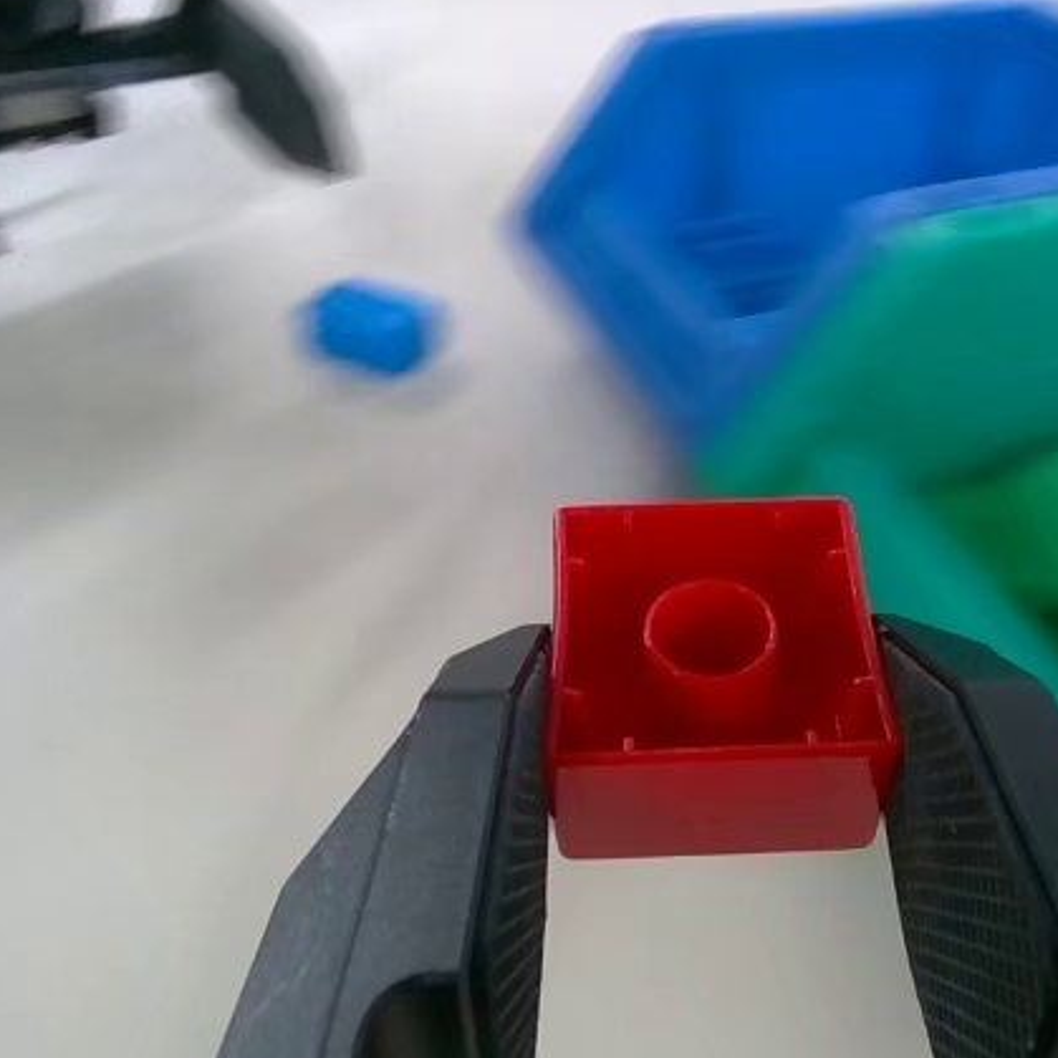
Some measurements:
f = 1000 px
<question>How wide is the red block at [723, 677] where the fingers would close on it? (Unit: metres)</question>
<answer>Around 0.030 metres across.</answer>
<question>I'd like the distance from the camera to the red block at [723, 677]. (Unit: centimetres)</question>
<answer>The camera is 8.7 centimetres from the red block at [723, 677].</answer>
